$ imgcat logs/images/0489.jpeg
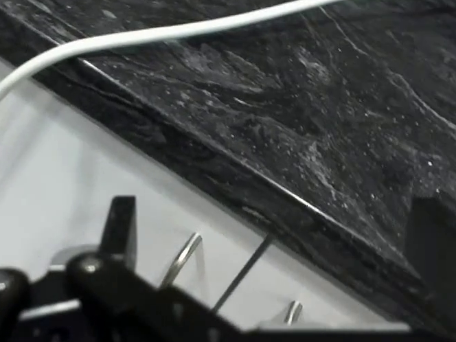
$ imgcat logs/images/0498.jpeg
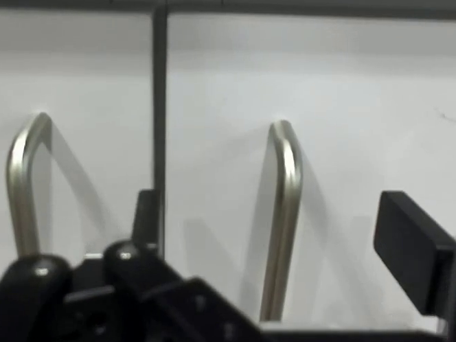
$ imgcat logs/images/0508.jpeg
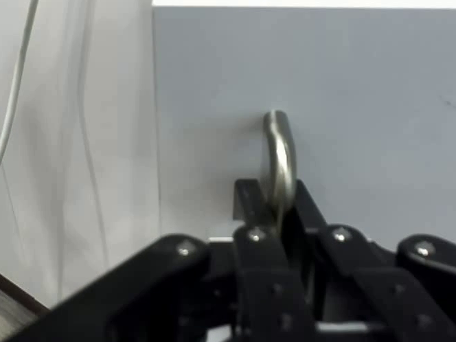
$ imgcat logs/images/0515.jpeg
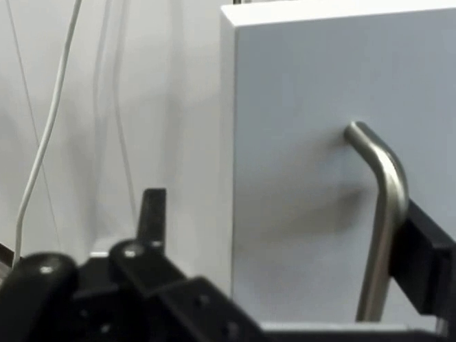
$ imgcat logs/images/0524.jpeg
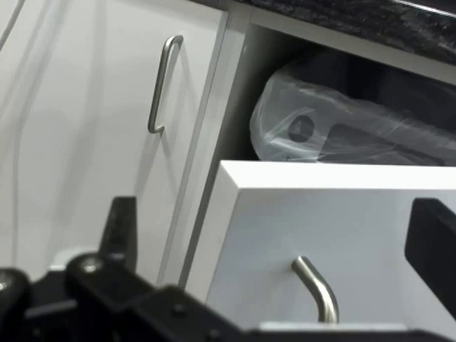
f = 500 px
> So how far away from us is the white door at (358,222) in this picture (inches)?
Roughly 8.3 inches.
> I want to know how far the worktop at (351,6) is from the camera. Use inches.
I'd say 17.3 inches.
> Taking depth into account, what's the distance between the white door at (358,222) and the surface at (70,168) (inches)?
Roughly 19.5 inches.
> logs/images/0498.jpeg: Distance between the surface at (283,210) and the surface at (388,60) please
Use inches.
Best guess: 2.3 inches.
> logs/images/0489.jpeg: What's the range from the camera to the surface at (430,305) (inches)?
12.0 inches from the camera.
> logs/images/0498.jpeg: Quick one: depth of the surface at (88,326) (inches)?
Approximately 4.5 inches.
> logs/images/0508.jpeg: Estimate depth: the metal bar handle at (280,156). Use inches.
I'd say 5.9 inches.
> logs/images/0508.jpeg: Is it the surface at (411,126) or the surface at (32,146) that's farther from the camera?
The surface at (32,146) sits farther back.
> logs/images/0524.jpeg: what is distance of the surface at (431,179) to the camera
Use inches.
8.9 inches from the camera.
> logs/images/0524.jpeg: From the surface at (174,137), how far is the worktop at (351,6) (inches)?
About 8.8 inches apart.
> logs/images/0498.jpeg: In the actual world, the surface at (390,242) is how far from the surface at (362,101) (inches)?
Approximately 1.9 inches.
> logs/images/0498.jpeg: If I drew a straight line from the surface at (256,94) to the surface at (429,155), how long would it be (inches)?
My estimate is 2.5 inches.
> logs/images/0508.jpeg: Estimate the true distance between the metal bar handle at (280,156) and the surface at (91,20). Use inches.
Somewhere around 16.6 inches.
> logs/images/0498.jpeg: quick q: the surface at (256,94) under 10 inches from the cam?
yep
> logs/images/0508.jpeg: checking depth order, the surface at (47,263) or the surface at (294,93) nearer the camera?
The surface at (294,93) sits closer.
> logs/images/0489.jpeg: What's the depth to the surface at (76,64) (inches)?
Depth: 12.5 inches.
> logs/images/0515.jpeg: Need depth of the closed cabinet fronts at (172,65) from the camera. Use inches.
Its depth is about 22.8 inches.
